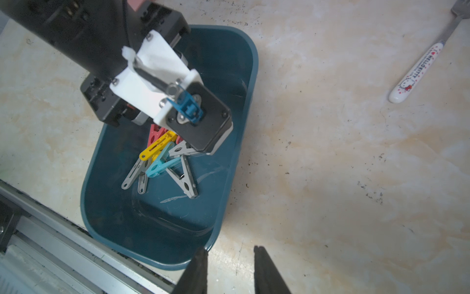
Turning the photo upside down by spinning it 180 degrees, on which side would the fork at x=400, y=92 appear, left or right? -> Left
If the photo were a map with north at the top, would the teal clothespin at x=160, y=164 be south of the fork at x=400, y=92? -> Yes
Suppose the fork at x=400, y=92 and the teal clothespin at x=160, y=164 switched positions. On which side of the teal clothespin at x=160, y=164 would the fork at x=400, y=92 then be, right or left? -> Left
